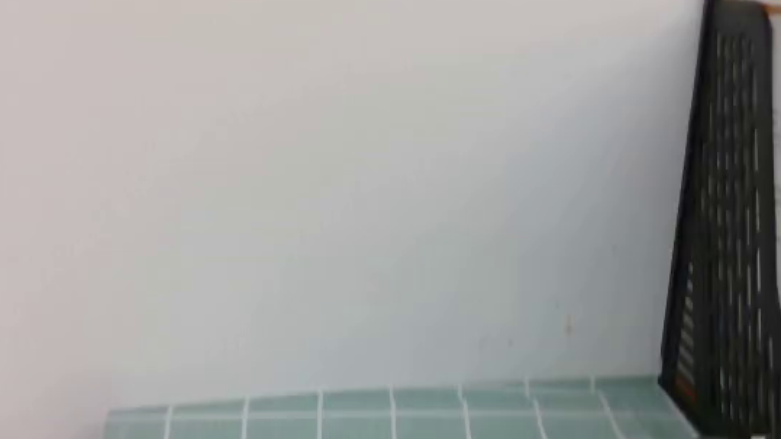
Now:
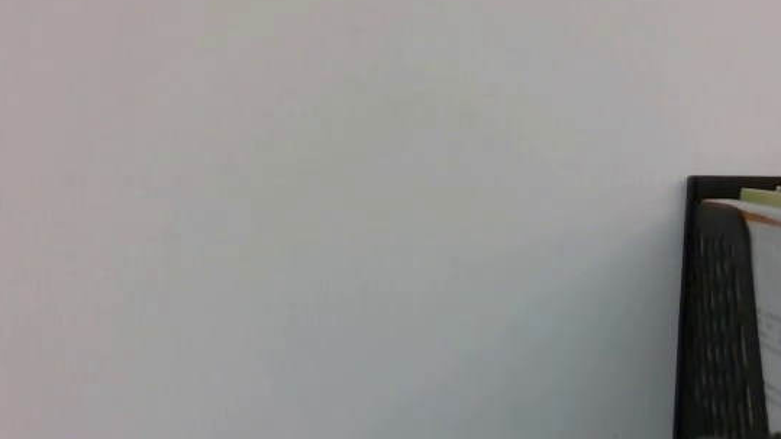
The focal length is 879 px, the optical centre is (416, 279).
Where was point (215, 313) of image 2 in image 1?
[204, 115]
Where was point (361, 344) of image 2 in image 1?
[358, 150]
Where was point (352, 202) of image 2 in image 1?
out of view
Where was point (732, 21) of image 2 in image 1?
out of view
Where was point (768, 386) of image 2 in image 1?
[778, 190]
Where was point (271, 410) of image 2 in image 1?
[266, 218]
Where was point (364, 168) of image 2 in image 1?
out of view
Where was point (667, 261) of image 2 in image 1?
[680, 65]
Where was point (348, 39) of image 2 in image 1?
out of view
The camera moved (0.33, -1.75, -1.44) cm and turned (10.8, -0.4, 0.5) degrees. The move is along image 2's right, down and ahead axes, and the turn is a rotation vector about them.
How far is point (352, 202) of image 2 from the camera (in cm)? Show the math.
Same point in image 1: out of view, so can't triangulate
Depth ~ 56.2 cm
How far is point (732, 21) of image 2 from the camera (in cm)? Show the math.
Same point in image 1: out of view, so can't triangulate
Depth ~ 57.4 cm
